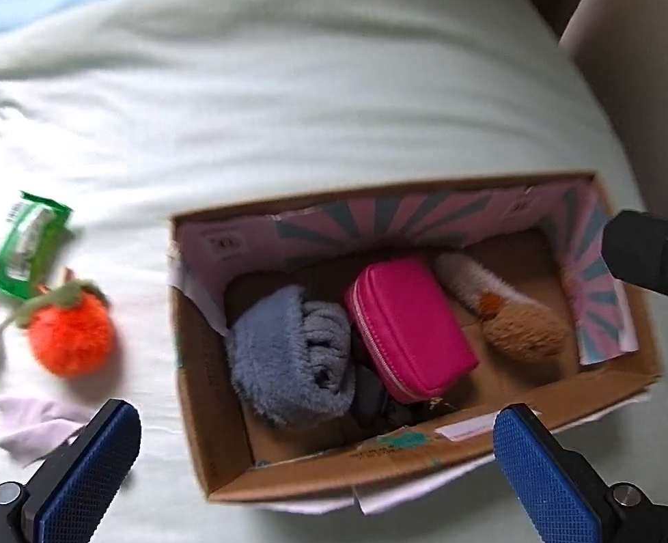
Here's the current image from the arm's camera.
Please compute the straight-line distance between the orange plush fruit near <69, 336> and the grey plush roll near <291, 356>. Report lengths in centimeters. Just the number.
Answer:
16.7
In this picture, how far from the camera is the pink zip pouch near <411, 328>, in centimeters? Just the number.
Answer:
27.0
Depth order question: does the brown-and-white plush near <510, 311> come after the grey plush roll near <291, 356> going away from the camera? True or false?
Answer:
true
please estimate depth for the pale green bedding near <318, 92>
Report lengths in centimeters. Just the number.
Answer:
38.7
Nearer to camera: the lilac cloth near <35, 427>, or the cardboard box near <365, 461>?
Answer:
cardboard box
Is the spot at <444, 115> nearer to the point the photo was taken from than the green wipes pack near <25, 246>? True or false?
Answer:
false
